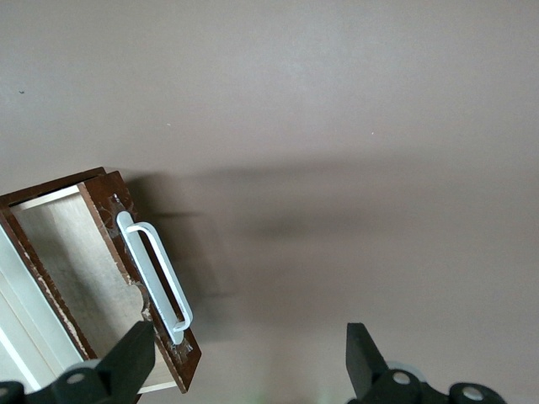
**Set the gripper width for the white bar handle at pixel column 154, row 278: how wide is it, in m?**
roughly 0.042 m

**In this picture, how far from the camera is the white bar handle at pixel column 154, row 278, in m?**
roughly 0.463 m

**how big is the white bar handle at pixel column 154, row 278 lengthwise
I need it in m.**
roughly 0.182 m

